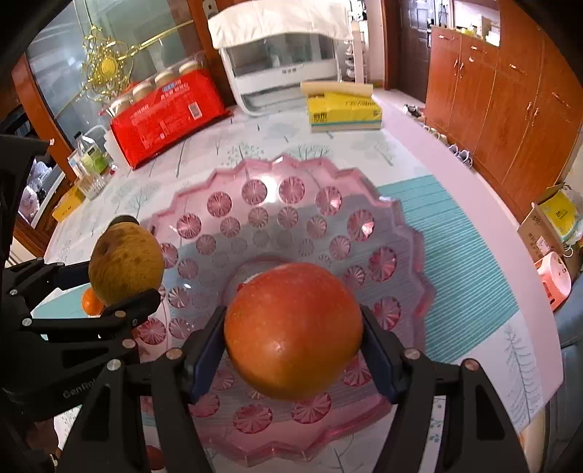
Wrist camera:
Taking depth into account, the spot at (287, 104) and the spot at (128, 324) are 0.53 metres apart.
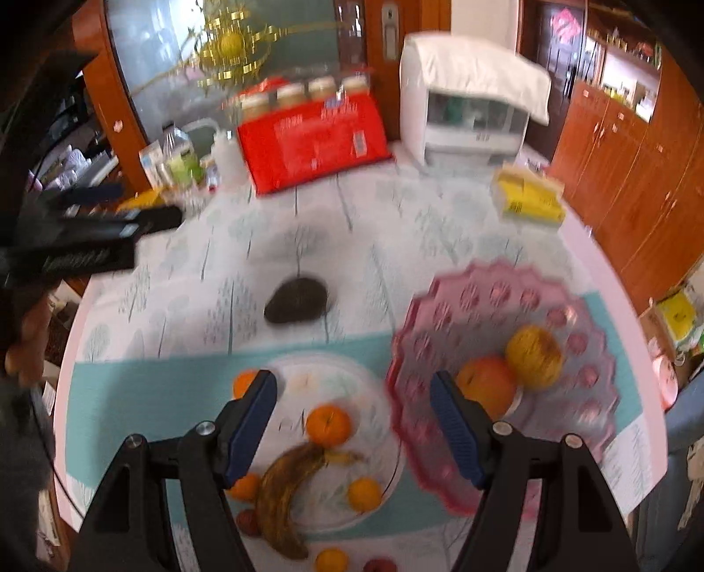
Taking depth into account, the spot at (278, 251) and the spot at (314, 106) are 0.28 metres apart.
